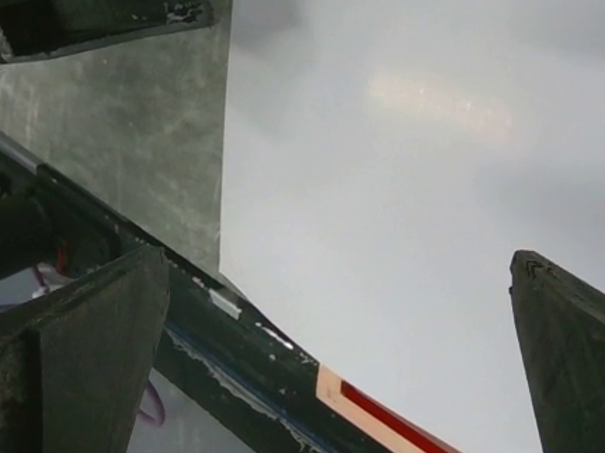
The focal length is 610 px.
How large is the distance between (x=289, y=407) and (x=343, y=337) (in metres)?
0.104

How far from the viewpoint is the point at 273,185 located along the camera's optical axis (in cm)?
34.1

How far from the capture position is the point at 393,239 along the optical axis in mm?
297

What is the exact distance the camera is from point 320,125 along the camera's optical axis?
0.301m

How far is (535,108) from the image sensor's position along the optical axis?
223 mm

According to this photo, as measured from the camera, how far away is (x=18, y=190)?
549 mm

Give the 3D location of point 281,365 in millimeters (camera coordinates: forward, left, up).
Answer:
(403, 12, -89)

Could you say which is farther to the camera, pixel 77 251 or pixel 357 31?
pixel 77 251

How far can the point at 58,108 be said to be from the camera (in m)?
0.480

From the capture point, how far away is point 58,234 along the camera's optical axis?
1.733 feet

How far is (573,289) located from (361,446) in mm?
293

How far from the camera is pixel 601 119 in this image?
8.18 inches

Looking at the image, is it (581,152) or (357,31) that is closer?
(581,152)

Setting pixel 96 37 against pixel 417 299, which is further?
pixel 417 299

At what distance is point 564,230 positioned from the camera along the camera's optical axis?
0.234 m

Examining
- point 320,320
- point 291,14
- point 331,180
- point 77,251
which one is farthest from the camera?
point 77,251

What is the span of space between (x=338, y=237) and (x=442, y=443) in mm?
119

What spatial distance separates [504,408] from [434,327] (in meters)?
0.050

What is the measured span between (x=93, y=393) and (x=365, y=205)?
0.669ft

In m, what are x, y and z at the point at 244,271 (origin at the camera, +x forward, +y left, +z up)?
(0.388, 0.035, -0.027)

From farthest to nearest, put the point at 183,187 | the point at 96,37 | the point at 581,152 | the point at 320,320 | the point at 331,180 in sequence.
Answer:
the point at 183,187 > the point at 320,320 > the point at 331,180 > the point at 96,37 > the point at 581,152

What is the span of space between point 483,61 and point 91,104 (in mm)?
307

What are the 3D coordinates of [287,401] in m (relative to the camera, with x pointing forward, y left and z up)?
(0.413, 0.009, -0.115)
